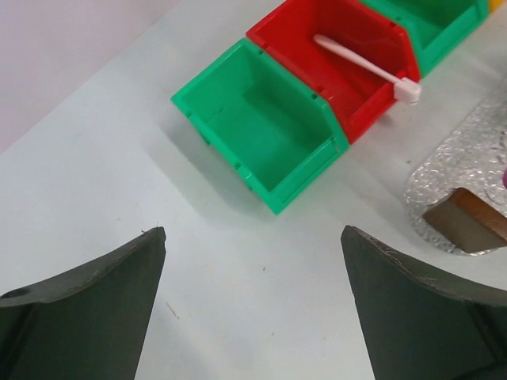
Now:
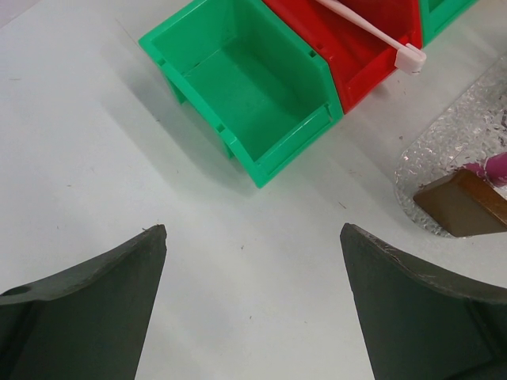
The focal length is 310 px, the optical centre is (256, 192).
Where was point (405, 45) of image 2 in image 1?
[401, 79]
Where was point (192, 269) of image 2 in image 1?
[220, 289]
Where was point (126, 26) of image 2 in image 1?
[163, 84]
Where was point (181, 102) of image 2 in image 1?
[208, 144]
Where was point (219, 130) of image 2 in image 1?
[236, 167]
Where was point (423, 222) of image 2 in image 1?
[435, 240]
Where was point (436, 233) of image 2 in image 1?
[450, 251]
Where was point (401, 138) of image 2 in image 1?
[408, 162]
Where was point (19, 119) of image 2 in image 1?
[81, 166]
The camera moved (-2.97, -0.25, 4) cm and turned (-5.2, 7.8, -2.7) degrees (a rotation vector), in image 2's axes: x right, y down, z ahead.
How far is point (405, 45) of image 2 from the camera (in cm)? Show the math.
Match in image 1: (401, 79)
Lens distortion: small
Without the rotation = (401, 79) rotated by (5.2, -7.8, 2.7) degrees = (362, 59)
Shift in x = 362 - 405 = -43 px
Pixels from centre = 362 - 256 = 106 px
Depth = (focal length · move right - pixels from centre · move ahead) / shift = (310 · (-2.97) - 106 · 4) / (-43) = (-920.7 - 424) / (-43) = -1344.7 / (-43) = 31.3 cm
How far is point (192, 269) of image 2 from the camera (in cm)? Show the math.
Match in image 1: (220, 289)
Lens distortion: small
Without the rotation = (220, 289) rotated by (5.2, -7.8, 2.7) degrees = (174, 258)
Shift in x = 174 - 192 = -18 px
Pixels from centre = 174 - 256 = -82 px
Depth = (focal length · move right - pixels from centre · move ahead) / shift = (310 · (-2.97) - (-82) · 4) / (-18) = (-920.7 - (-328)) / (-18) = -592.7 / (-18) = 32.9 cm
